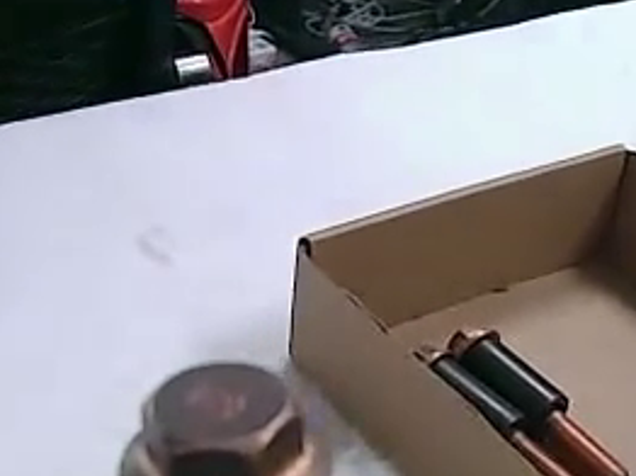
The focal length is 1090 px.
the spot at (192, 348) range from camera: 365mm.
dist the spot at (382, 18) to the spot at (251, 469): 1975mm.
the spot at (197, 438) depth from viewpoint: 105mm.
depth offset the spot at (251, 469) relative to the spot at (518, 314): -287mm.
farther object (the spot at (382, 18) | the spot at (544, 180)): The spot at (382, 18).
